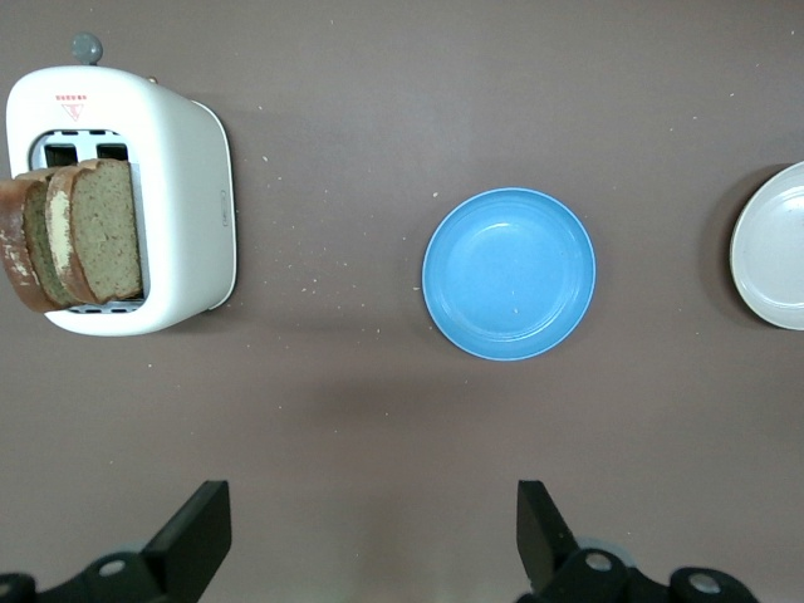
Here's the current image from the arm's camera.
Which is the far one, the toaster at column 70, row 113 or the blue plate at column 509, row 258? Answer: The blue plate.
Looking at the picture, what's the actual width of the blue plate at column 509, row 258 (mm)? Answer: 198 mm.
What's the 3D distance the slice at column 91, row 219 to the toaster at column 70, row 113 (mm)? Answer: 103 mm.
